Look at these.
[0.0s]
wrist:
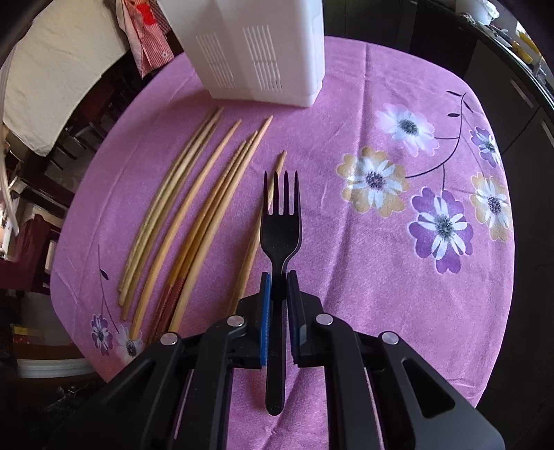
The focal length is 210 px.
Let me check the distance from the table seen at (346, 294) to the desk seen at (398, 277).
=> about 4.2cm
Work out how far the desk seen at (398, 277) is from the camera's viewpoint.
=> about 13.3cm
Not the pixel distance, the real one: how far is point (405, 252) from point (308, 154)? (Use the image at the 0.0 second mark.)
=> about 11.3cm
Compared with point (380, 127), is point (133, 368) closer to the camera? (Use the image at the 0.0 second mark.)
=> yes
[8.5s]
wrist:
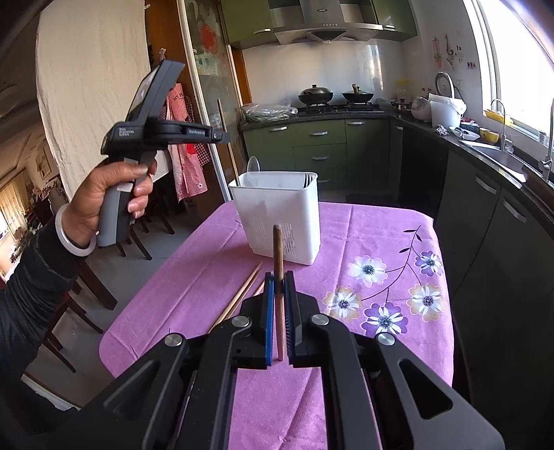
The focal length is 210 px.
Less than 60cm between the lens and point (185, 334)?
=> yes
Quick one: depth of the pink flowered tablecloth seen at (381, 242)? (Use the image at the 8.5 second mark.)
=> about 39.4cm
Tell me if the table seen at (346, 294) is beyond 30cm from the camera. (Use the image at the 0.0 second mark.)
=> no
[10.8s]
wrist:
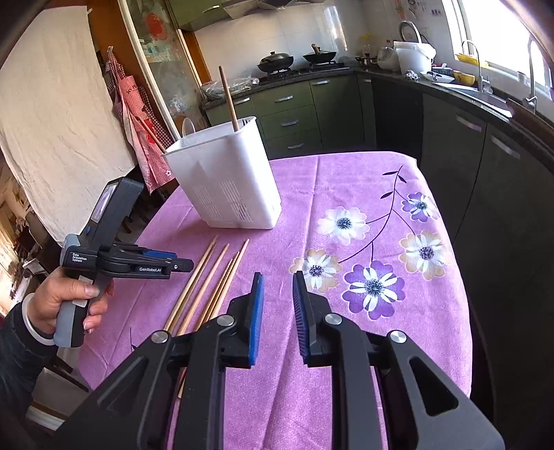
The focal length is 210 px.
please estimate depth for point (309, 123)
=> about 162.0cm
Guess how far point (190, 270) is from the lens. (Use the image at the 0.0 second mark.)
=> about 15.7cm
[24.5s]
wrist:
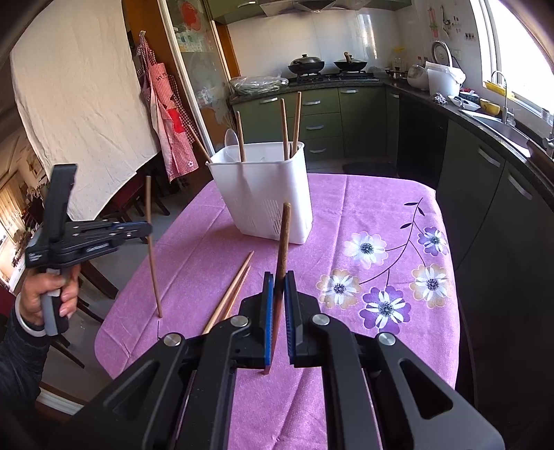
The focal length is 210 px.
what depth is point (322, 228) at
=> about 37.5cm
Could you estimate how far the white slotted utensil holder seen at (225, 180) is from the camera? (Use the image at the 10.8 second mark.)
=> about 27.0cm
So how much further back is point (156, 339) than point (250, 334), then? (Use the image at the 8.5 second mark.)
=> about 21.4cm
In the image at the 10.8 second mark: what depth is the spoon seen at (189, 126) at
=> about 29.4cm
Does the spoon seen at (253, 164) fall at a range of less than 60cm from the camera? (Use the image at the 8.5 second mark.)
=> yes
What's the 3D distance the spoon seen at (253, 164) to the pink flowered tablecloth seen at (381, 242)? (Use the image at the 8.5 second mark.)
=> about 29.4cm
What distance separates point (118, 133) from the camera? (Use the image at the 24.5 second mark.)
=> about 83.3cm
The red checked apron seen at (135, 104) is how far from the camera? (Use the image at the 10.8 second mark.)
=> about 90.1cm
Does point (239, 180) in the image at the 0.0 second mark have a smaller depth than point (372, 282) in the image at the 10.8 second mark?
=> yes
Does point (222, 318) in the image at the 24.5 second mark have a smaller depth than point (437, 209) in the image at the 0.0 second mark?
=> no
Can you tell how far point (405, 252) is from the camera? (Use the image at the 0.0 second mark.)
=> about 13.7cm
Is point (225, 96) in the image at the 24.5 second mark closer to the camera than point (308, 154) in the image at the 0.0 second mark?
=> no
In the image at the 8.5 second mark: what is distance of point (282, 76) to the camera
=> about 178.2cm
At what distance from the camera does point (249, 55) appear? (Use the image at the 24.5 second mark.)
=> about 160.7cm
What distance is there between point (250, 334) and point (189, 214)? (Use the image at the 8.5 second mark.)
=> about 236.3cm
